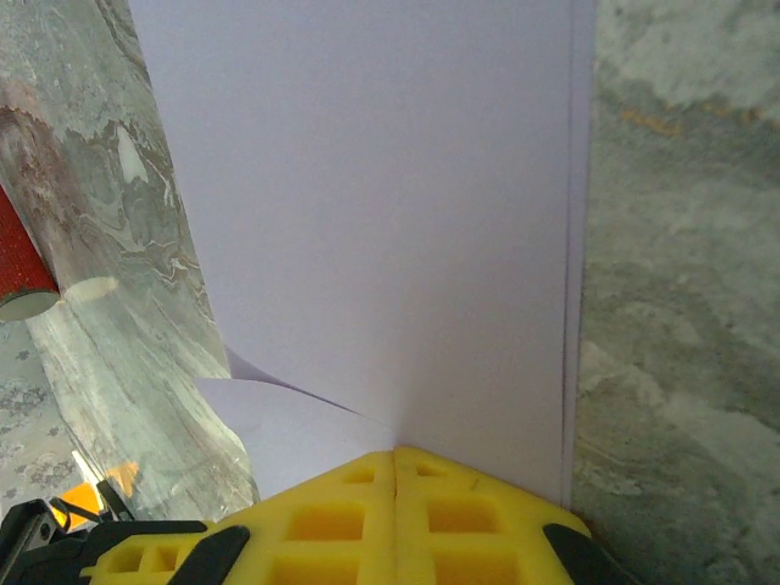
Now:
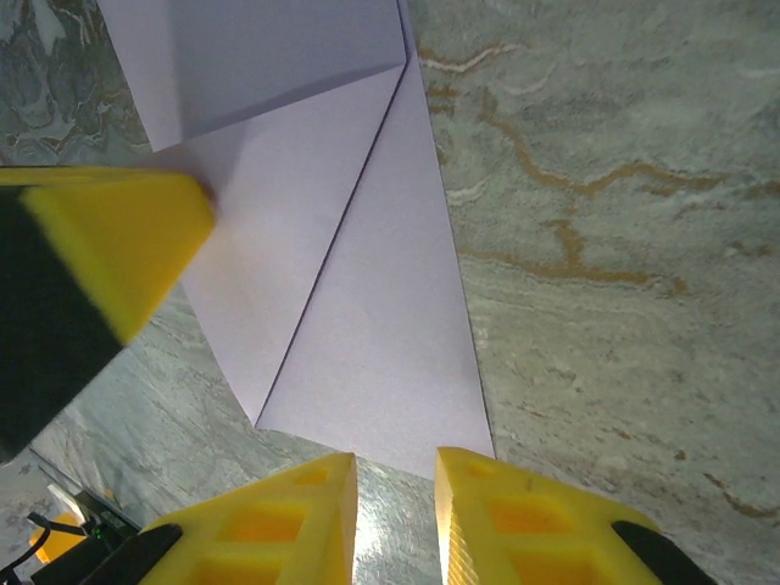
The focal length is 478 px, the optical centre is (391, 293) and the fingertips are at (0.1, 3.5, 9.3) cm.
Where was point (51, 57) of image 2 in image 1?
[130, 186]
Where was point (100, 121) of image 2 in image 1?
[173, 271]
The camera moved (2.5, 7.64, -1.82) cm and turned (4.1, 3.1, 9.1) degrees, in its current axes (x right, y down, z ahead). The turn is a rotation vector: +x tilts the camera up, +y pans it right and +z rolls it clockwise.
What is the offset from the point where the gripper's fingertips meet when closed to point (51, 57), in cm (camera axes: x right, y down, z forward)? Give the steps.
Same point in image 1: (130, 186)
Lens distortion: small
With the camera's turn undone = (130, 186) rotated by (-4.1, -3.1, -9.1) degrees = (87, 264)
Disparity in y = 264 − 57 = 207 px
Pixels from centre = 264 − 293 = -29 px
Depth = (focal length × move down − pixels from centre × move ahead) / disparity = (478 × 7.64 − (-29) × (-1.82)) / 207 = (3651.92 − 52.78) / 207 = 3599.14 / 207 = 17.4 cm
Right of the camera ≈ -12.5 cm
Down from the camera ≈ -8.7 cm
Offset = (right, down, depth) − fingertips = (-12.5, -8.7, 17.4) − (0.1, 3.5, 9.3) = (-12.6, -12.2, 8.1) cm
Would the fingertips close on that exact spot? no
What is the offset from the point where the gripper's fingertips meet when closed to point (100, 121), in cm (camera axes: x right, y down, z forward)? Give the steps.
Same point in image 1: (173, 271)
Lens distortion: small
With the camera's turn undone = (173, 271) rotated by (-4.1, -3.1, -9.1) degrees = (143, 343)
Disparity in y = 343 − 121 = 222 px
Pixels from centre = 343 − 293 = 50 px
Depth = (focal length × move down − pixels from centre × move ahead) / disparity = (478 × 7.64 − 50 × (-1.82)) / 222 = (3651.92 − (-91)) / 222 = 3742.92 / 222 = 16.9 cm
Right of the camera ≈ -10.5 cm
Down from the camera ≈ -6.1 cm
Offset = (right, down, depth) − fingertips = (-10.5, -6.1, 16.9) − (0.1, 3.5, 9.3) = (-10.6, -9.6, 7.6) cm
Would the fingertips close on that exact spot? no
